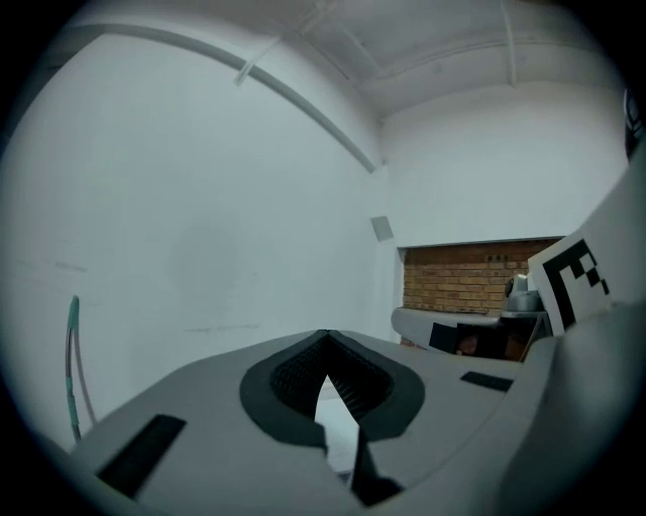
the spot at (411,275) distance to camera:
125.2 cm.
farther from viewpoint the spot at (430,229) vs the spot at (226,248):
The spot at (430,229).
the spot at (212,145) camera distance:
42.6 cm.
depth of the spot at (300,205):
72.3 cm.
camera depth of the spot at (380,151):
137.5 cm.
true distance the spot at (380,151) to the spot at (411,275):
130.9 cm.
